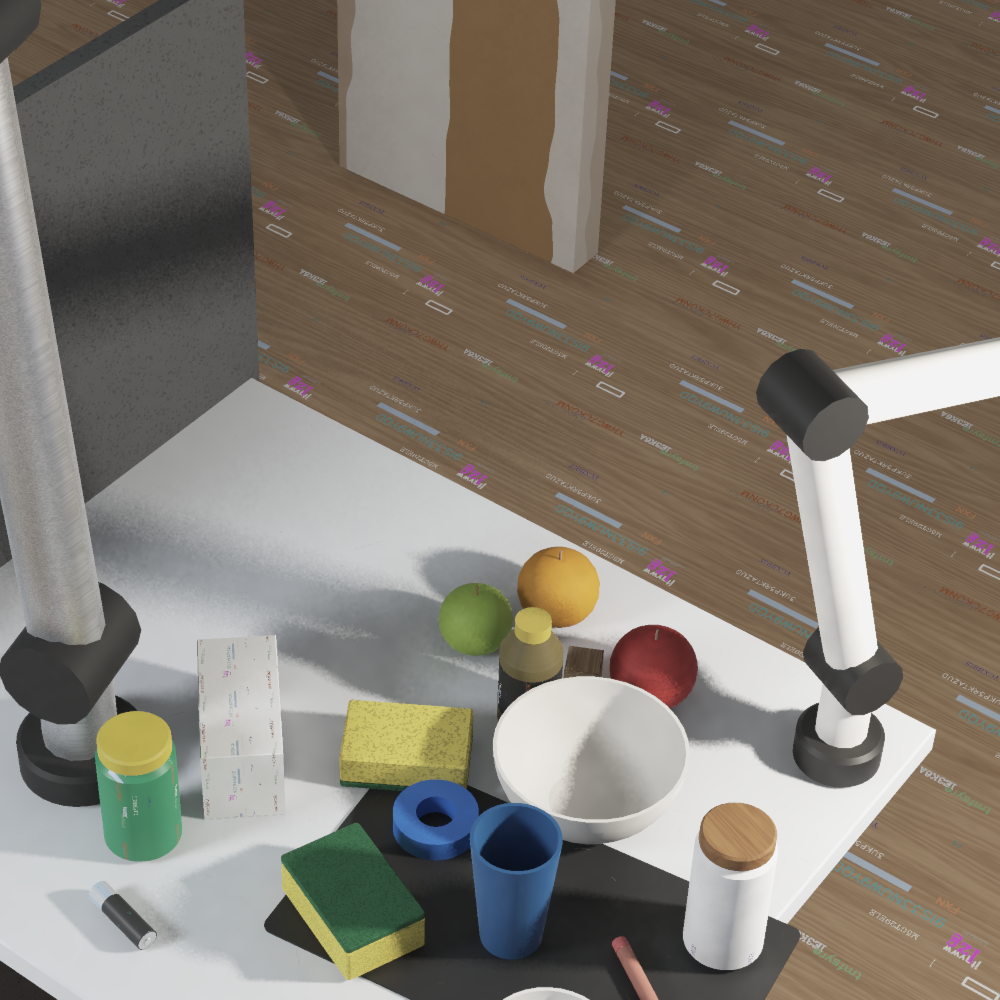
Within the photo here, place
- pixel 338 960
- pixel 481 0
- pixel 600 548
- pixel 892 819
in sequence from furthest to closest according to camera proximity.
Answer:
pixel 481 0 → pixel 600 548 → pixel 892 819 → pixel 338 960

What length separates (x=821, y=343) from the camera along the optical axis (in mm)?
3681

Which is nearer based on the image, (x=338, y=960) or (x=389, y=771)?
(x=338, y=960)

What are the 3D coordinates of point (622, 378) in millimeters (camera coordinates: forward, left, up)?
(3605, -177, 176)

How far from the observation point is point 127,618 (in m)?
1.969

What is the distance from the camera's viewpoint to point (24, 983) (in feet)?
8.419

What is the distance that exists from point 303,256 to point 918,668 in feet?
3.911

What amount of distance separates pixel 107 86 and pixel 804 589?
149.8 cm

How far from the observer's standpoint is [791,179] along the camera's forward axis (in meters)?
3.996

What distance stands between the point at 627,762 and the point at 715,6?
101.96 inches

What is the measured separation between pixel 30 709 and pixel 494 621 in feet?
1.325

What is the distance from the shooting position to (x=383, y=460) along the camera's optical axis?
2348 millimetres

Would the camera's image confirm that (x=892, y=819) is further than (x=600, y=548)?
No

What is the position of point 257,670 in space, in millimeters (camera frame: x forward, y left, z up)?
(2036, 198, -139)

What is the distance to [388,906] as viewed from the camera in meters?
1.899

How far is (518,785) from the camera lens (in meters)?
2.021

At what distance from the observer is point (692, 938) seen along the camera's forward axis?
1.903m
